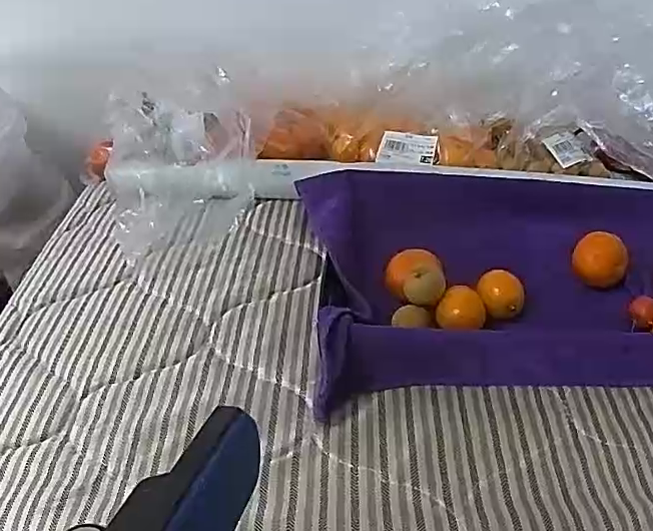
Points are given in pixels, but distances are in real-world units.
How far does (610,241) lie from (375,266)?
6.92 inches

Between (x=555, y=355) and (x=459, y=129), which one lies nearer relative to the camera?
(x=555, y=355)

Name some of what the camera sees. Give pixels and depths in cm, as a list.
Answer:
- purple cloth [546, 353]: 34.3 cm

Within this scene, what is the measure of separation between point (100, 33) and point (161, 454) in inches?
19.61

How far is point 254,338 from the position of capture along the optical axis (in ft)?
1.335

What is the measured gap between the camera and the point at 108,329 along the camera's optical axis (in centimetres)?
41.4

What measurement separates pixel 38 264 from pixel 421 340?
334 millimetres

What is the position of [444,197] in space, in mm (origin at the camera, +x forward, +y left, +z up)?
(509, -99, 57)

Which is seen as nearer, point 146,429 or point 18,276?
point 146,429

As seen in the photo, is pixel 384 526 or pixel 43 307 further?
pixel 43 307

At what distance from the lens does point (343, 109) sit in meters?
0.622

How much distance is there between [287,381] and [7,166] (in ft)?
1.381

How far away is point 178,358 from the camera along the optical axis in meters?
0.392

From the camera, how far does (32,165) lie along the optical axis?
2.041 feet

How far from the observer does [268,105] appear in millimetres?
575

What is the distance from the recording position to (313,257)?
483mm

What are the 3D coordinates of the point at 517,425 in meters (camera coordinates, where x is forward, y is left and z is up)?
(0.333, -0.107, -0.093)

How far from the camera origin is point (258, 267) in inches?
18.58
